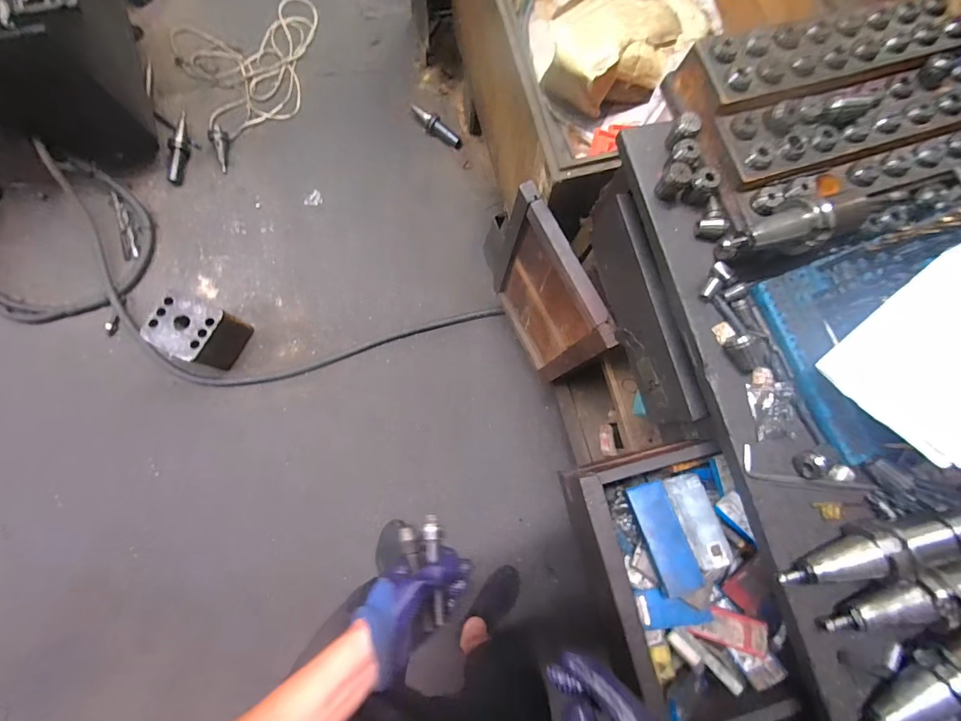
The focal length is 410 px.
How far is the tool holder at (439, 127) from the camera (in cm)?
137.9
